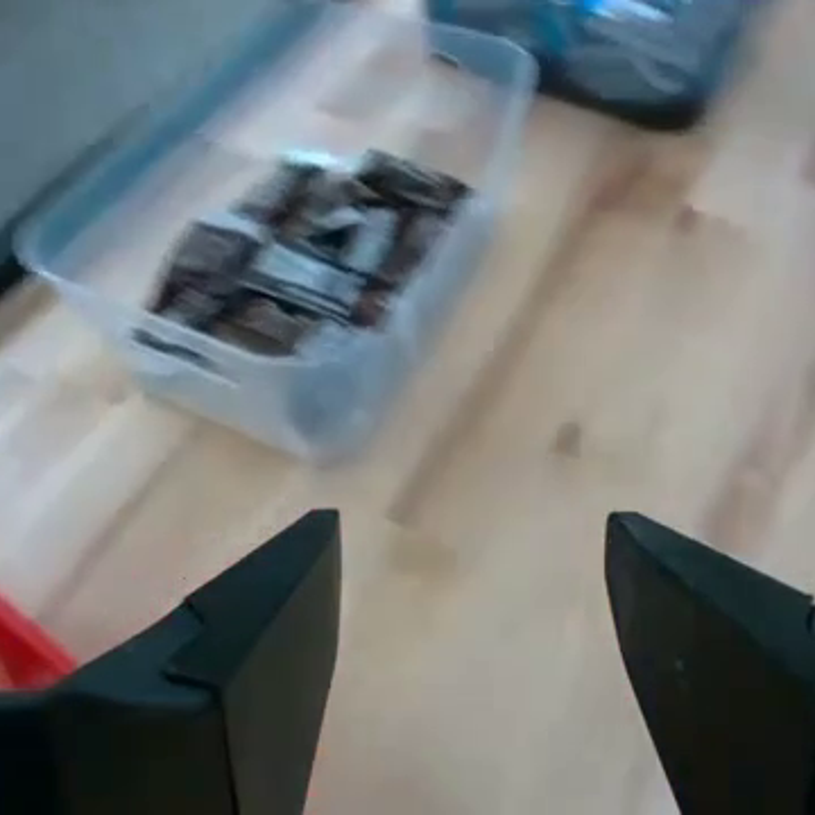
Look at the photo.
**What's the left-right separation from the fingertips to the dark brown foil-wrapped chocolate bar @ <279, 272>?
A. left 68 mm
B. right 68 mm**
A

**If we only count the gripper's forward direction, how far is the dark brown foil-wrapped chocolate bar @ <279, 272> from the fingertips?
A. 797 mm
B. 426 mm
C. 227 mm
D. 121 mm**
C

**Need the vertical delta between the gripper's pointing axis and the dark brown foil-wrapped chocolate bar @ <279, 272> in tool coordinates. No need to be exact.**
Up 4 mm.

